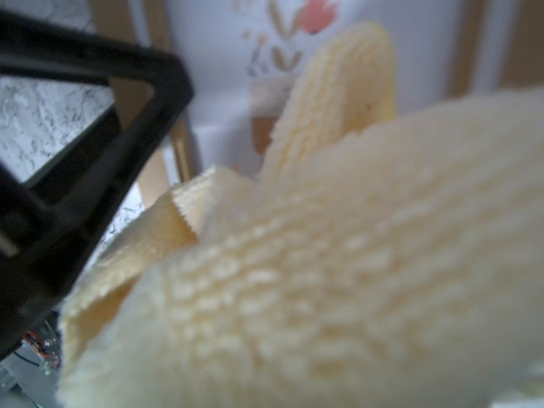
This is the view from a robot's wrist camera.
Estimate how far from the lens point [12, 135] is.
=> approximately 18.1 centimeters
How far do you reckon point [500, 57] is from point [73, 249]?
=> approximately 12.9 centimeters
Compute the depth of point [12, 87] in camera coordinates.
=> approximately 15.8 centimeters
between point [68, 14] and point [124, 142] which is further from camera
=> point [68, 14]
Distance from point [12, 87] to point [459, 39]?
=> approximately 24.5 centimeters
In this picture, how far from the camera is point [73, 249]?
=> approximately 6.6 centimeters
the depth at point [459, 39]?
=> approximately 6.3 centimeters
